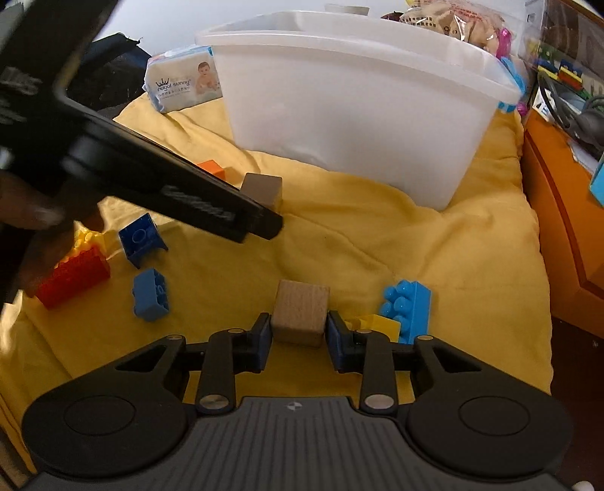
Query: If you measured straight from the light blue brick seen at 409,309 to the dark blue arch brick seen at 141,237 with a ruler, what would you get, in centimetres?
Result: 19.6 cm
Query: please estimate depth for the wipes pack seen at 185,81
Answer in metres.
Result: 0.329 m
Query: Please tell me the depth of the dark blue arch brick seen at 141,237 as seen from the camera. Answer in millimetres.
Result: 195 mm
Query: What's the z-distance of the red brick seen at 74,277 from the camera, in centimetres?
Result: 16.7 cm
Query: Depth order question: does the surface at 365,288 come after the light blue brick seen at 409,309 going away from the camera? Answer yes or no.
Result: Yes
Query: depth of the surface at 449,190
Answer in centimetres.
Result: 21.0 cm
